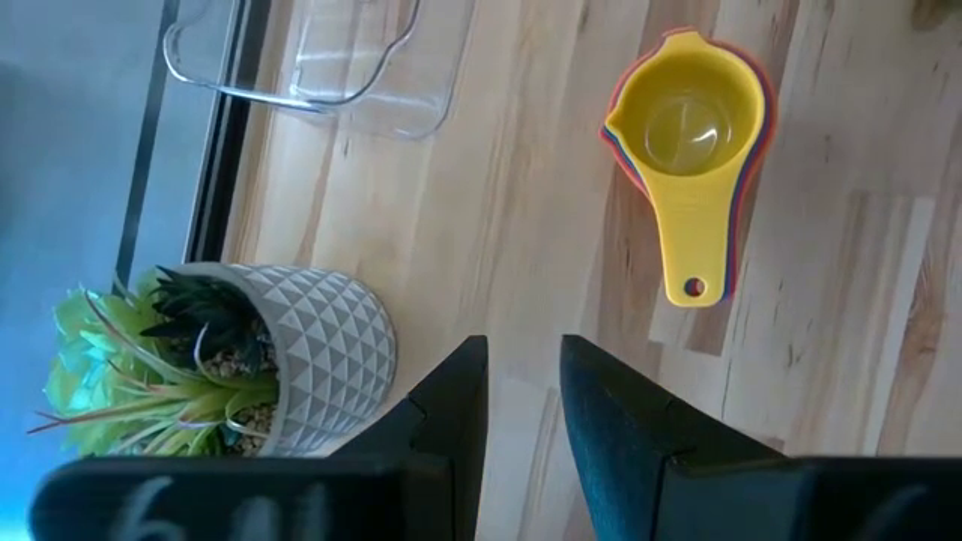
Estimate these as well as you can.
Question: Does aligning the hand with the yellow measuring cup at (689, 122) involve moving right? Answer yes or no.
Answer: Yes

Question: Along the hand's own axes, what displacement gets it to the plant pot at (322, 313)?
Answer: It's 109 mm left, 68 mm down and 174 mm forward.

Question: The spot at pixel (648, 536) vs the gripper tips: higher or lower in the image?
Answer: In the image, the spot at pixel (648, 536) appears lower than the gripper tips.

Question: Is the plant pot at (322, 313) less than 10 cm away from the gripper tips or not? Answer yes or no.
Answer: No

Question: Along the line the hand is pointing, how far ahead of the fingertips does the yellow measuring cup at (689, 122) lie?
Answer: It's 194 mm.

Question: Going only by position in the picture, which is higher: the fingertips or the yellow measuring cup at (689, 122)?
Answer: The yellow measuring cup at (689, 122) is higher in the picture.

